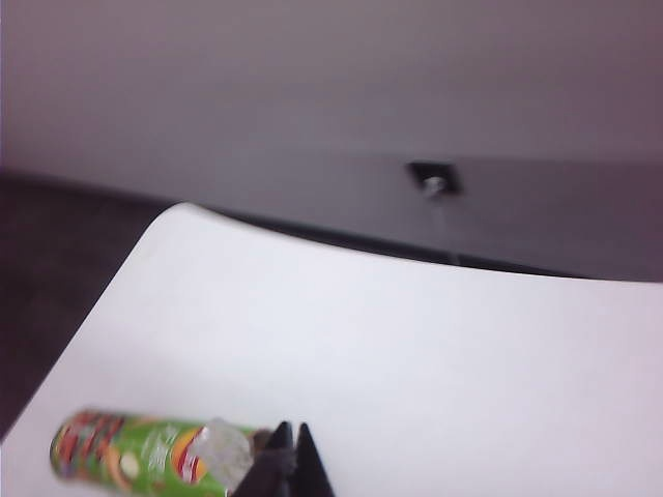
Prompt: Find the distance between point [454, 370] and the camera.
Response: 382 millimeters or so.

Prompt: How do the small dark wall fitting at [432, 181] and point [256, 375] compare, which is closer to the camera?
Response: It looks like point [256, 375] is nearer.

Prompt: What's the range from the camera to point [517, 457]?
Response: Somewhere near 329 millimeters.

